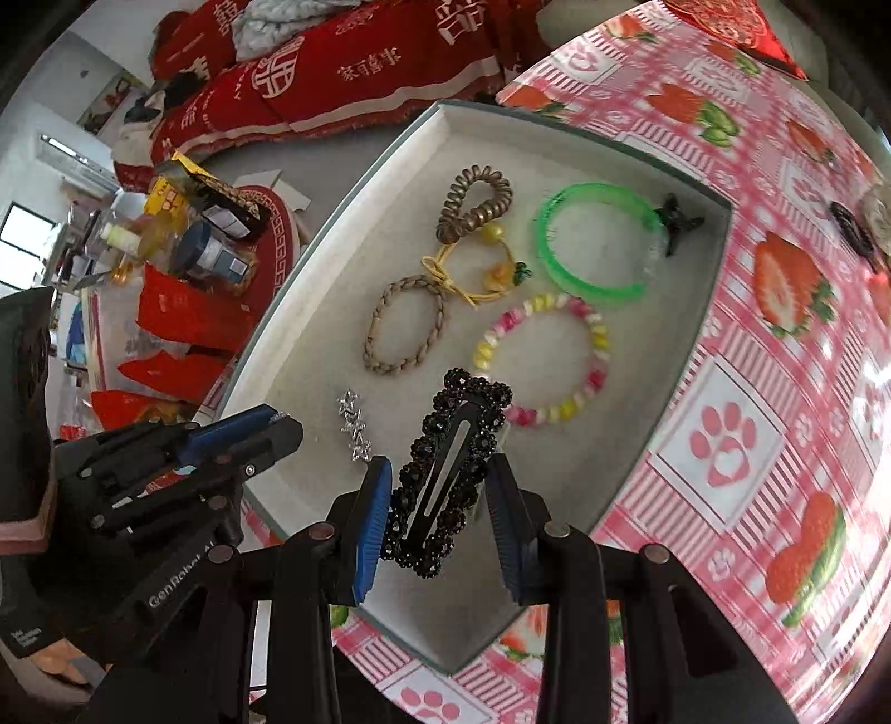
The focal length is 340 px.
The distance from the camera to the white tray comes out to 22 cm.
